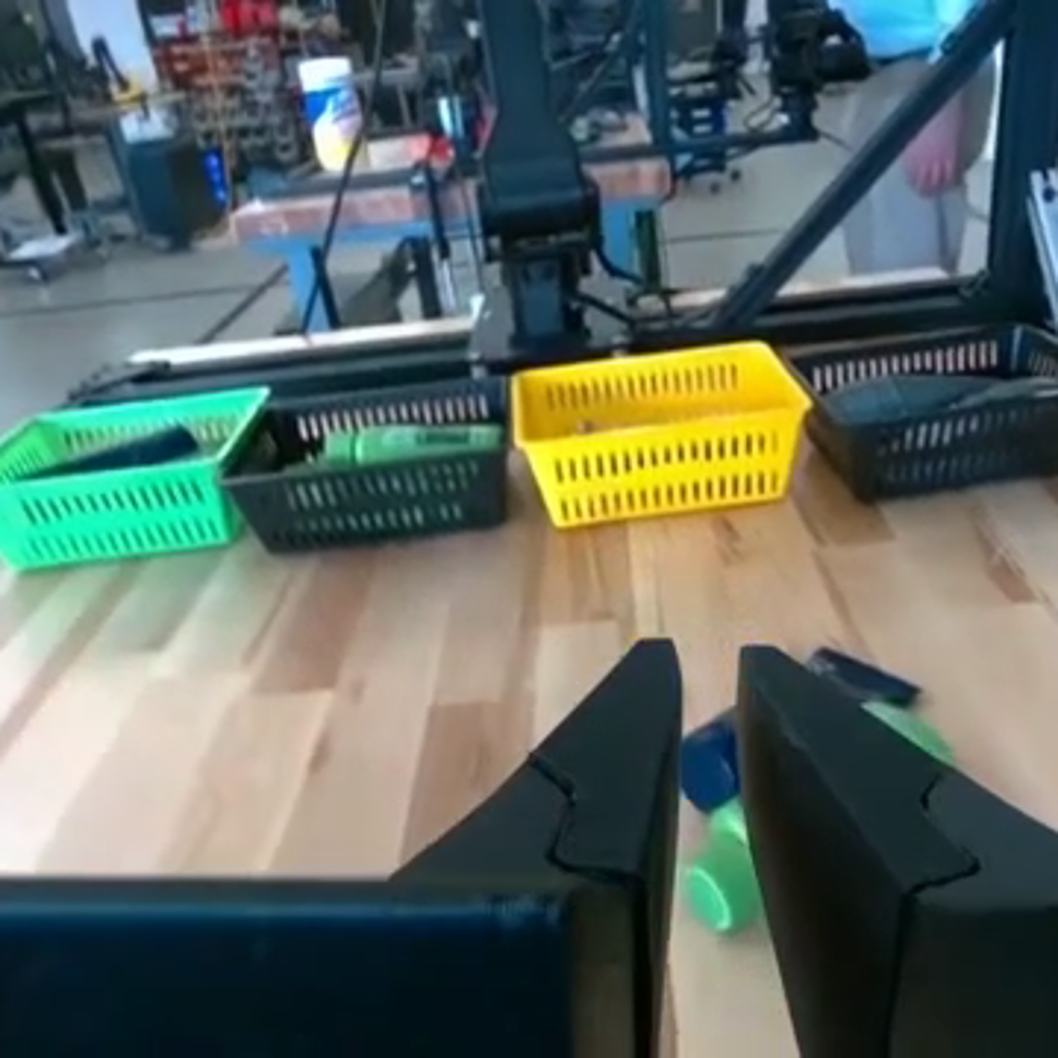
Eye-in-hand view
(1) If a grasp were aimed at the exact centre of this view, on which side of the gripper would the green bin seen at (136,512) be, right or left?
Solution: left
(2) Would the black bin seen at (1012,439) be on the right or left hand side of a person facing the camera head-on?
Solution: left
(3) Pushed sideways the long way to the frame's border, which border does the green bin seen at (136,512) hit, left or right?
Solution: right
